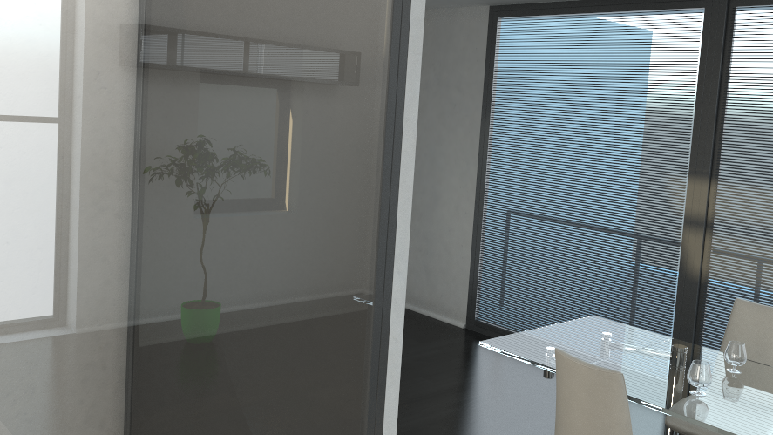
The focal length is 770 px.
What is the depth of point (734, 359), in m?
3.46
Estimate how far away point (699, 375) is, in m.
3.13
